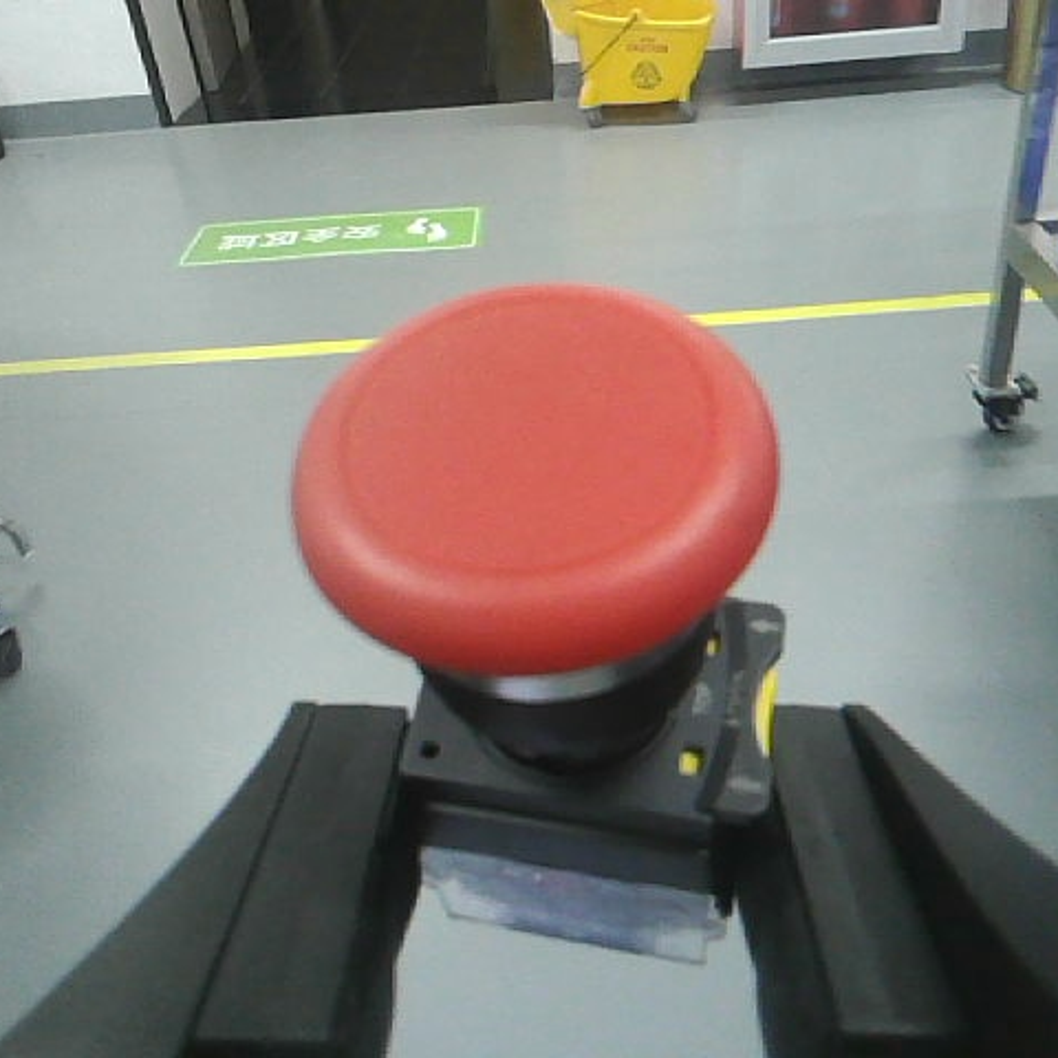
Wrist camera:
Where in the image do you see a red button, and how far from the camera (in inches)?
(538, 477), 3 in

